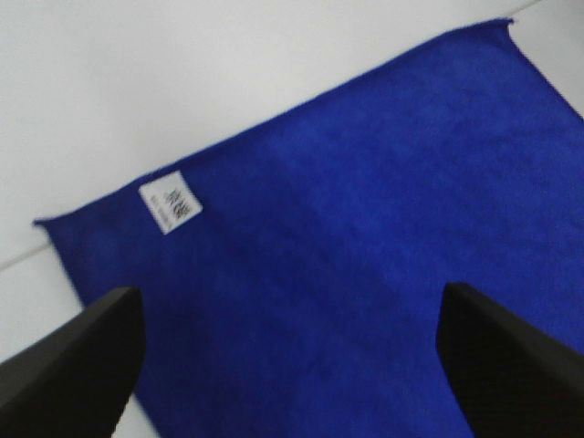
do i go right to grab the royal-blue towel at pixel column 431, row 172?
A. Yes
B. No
A
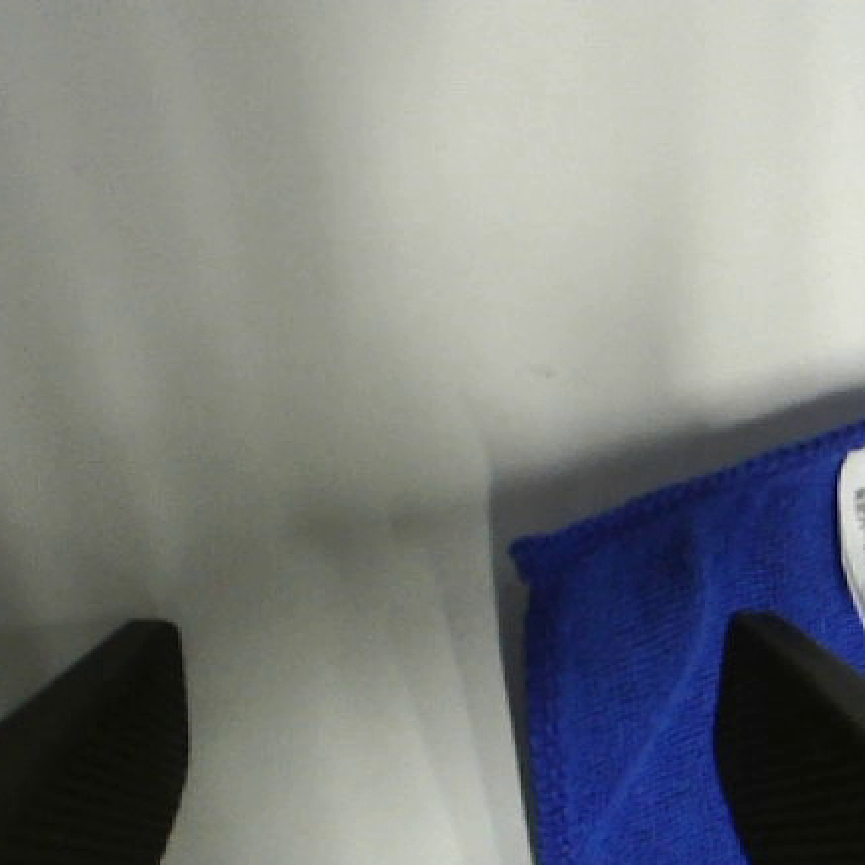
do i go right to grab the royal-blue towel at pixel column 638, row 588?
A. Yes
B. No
A
